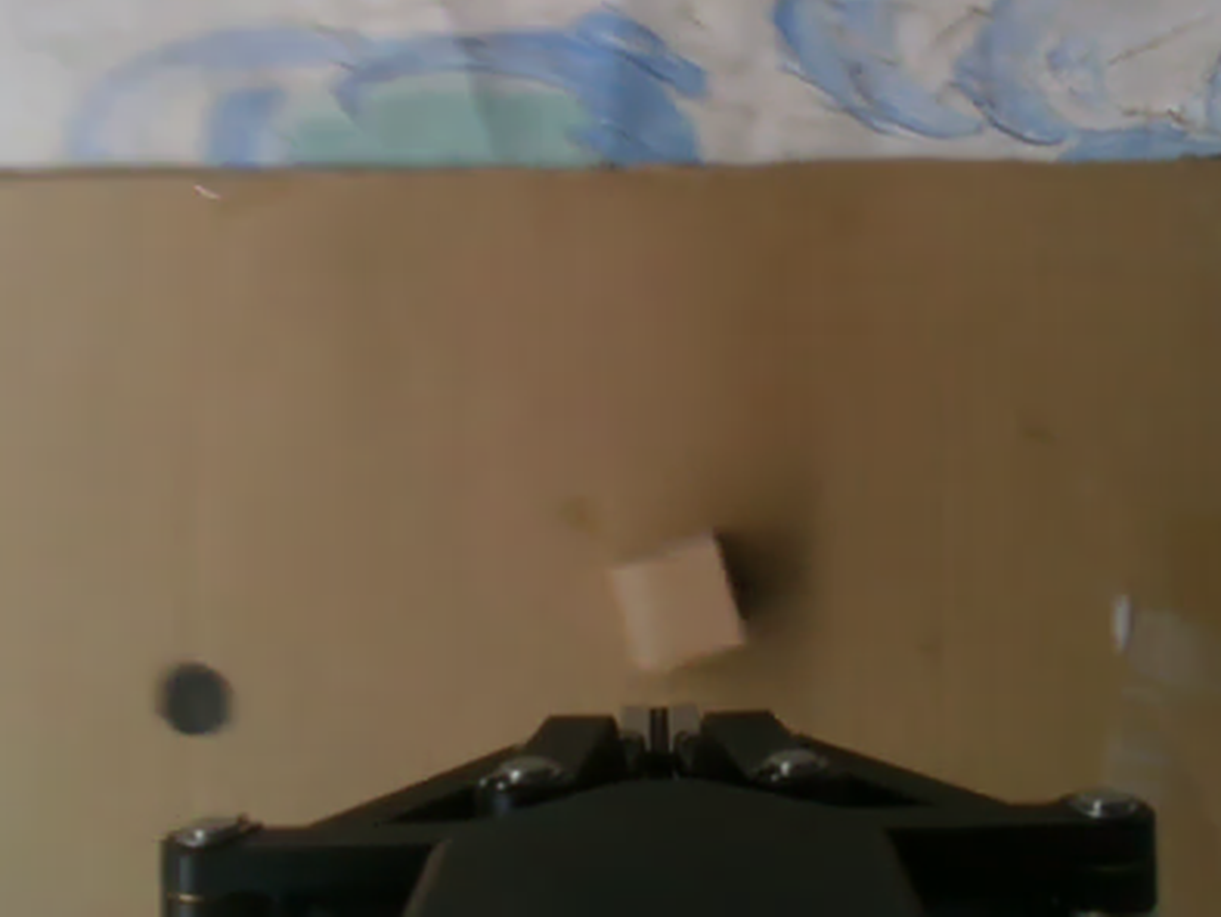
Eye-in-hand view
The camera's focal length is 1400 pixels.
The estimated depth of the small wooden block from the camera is 37.1 centimeters.
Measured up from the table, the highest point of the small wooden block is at 3.1 centimeters.
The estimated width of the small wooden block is 3.0 centimeters.
